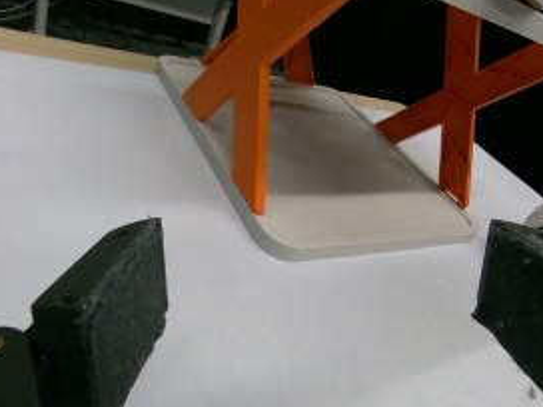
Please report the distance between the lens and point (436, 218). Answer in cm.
38.1 cm.

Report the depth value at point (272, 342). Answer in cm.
21.7 cm.

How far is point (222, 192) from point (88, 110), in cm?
11.5 cm.

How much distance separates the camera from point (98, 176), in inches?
10.4 in.

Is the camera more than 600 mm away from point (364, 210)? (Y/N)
N.

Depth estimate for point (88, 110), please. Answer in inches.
12.5 in.

